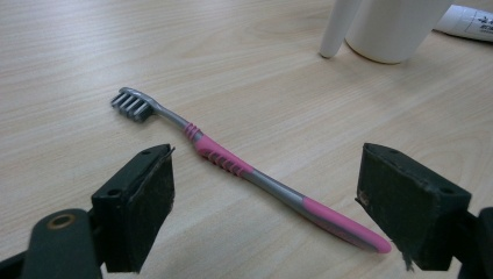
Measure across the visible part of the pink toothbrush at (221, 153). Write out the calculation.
Physical span ≈ 18.4 cm
Edge pixels: (119, 95), (389, 250)
Apparent span = sqrt((389 - 119)^2 + (250 - 95)^2) = 311 px
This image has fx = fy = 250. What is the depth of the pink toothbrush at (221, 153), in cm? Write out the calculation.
Distance from the camera = focal length * physical span / apparent span = 250 * 18.4 / 311 = 14.8 cm
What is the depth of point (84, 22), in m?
0.223
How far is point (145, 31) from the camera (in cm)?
22.7
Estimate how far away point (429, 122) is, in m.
0.200
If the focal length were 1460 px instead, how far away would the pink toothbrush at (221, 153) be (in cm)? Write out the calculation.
Distance from the camera = focal length * physical span / apparent span = 1460 * 18.4 / 311 = 86.4 cm
